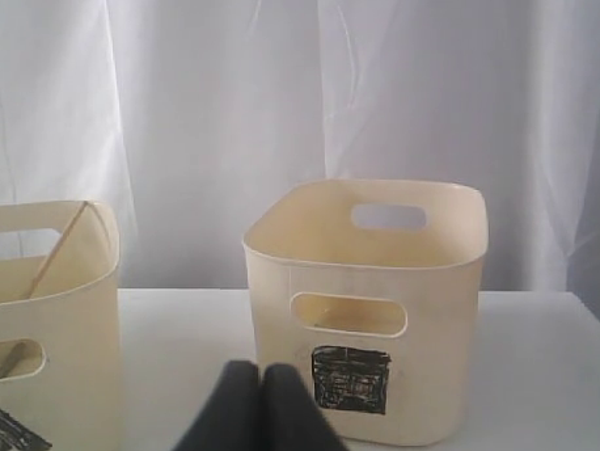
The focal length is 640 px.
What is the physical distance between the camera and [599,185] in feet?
2.453

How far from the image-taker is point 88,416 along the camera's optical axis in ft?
1.421

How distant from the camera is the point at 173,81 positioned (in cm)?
76.7

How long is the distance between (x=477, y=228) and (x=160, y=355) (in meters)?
0.323

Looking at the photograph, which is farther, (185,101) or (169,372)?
(185,101)

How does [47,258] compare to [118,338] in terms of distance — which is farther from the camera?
[47,258]

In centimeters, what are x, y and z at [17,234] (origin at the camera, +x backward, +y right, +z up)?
(-66.2, -29.5, -0.9)

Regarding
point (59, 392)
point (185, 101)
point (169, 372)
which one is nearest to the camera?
point (59, 392)

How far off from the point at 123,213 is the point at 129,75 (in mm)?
175

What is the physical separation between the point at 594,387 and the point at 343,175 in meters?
0.358

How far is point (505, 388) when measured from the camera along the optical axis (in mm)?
556

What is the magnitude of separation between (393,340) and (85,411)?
0.214m

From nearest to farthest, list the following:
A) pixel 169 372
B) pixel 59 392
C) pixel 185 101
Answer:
pixel 59 392 < pixel 169 372 < pixel 185 101

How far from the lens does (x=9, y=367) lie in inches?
22.31

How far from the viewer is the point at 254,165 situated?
790 mm

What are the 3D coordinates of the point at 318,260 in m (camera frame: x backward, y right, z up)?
(-0.676, 0.020, -0.036)

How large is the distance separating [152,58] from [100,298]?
0.432 metres

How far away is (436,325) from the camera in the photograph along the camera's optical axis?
43.8 centimetres

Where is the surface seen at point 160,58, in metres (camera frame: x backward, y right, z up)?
(-0.759, -0.165, 0.197)

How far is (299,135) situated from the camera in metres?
0.772

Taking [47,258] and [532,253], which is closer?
[47,258]

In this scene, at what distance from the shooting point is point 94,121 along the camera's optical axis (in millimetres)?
793

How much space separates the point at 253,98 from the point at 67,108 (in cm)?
23.6
